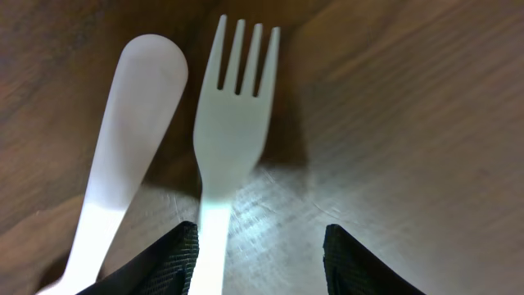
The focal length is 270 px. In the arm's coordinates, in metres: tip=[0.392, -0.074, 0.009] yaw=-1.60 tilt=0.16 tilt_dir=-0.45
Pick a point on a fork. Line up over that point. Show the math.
Fork: pixel (232, 121)
Spot straight below the gripper: (256, 215)
Gap right in the picture: about -0.009 m
Gap up in the picture: about 0.041 m
Picture right, in the arm's axes = (cos(yaw), sin(yaw)) = (cos(-1.60), sin(-1.60)) = (-0.029, -1.000)
Picture up, in the arm's axes = (-sin(yaw), cos(yaw)) = (1.000, -0.029)
Move = gap right * picture right + gap up * picture up = -0.009 * (-0.029, -1.000) + 0.041 * (1.000, -0.029) = (0.041, 0.008) m
Target = tip + move = (0.392, -0.074) + (0.041, 0.008) = (0.433, -0.066) m
Length of the move = sqrt(0.041^2 + 0.008^2) = 0.042 m
Already lined up (within 0.02 m)? 0.042 >= 0.02, so no
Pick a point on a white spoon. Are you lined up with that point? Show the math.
White spoon: pixel (150, 79)
Spot straight below the gripper: (256, 215)
Gap right in the picture: about -0.038 m
Gap up in the picture: about 0.056 m
Picture right, in the arm's axes = (cos(yaw), sin(yaw)) = (cos(-1.60), sin(-1.60)) = (-0.029, -1.000)
Picture up, in the arm's axes = (-sin(yaw), cos(yaw)) = (1.000, -0.029)
Move = gap right * picture right + gap up * picture up = -0.038 * (-0.029, -1.000) + 0.056 * (1.000, -0.029) = (0.057, 0.036) m
Target = tip + move = (0.392, -0.074) + (0.057, 0.036) = (0.449, -0.038) m
Length of the move = sqrt(0.057^2 + 0.036^2) = 0.067 m
Lined up (within 0.02 m)? 0.067 >= 0.02, so no
